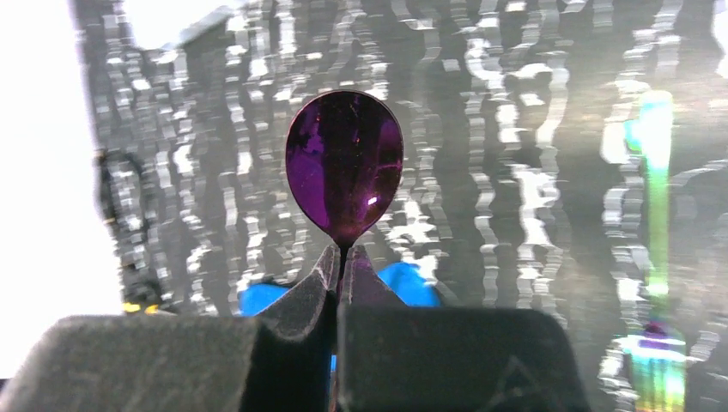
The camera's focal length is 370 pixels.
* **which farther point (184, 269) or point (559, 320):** Point (184, 269)
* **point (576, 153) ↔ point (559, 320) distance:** 13 cm
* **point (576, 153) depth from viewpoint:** 26 cm
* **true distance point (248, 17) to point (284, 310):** 42 cm
